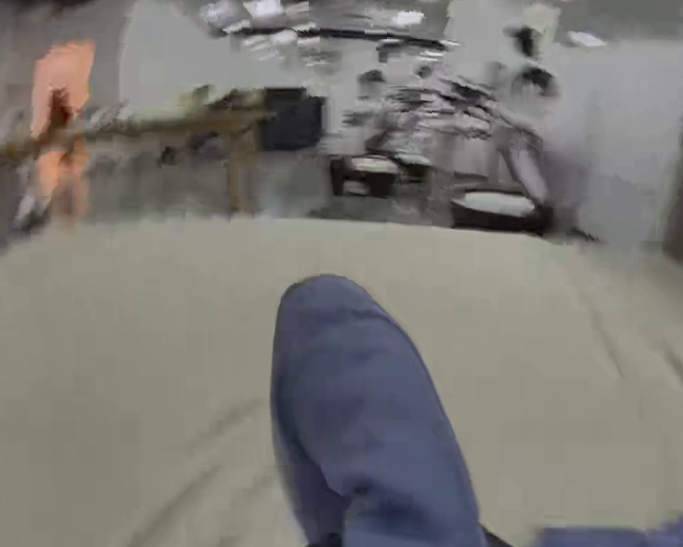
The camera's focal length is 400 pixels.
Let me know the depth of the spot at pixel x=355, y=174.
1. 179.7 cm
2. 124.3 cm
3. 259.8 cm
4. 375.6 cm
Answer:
4. 375.6 cm
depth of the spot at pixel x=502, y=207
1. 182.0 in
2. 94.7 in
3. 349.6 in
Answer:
2. 94.7 in
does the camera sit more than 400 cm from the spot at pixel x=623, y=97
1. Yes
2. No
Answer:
2. No
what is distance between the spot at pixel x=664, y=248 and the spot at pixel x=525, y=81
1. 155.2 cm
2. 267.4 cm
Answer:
1. 155.2 cm
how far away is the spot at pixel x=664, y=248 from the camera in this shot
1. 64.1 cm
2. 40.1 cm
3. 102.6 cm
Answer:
3. 102.6 cm
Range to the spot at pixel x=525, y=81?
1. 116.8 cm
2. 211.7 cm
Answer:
2. 211.7 cm
